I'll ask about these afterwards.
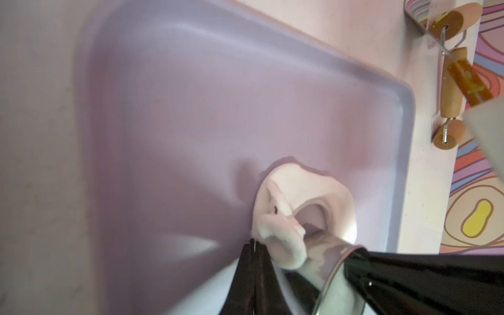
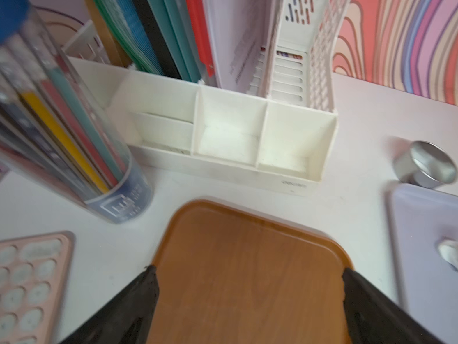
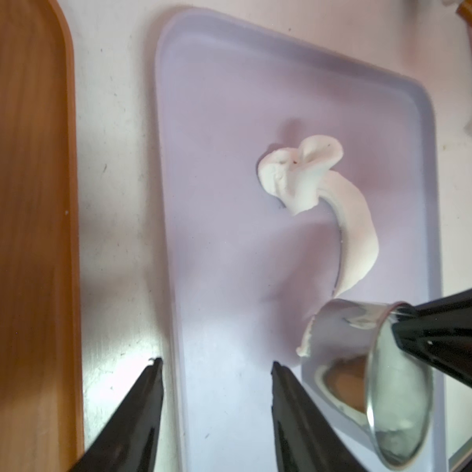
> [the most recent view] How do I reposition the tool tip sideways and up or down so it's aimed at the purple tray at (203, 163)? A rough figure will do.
left 1 cm, then up 5 cm
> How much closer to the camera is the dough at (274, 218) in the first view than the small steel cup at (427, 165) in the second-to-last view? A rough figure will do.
19 cm
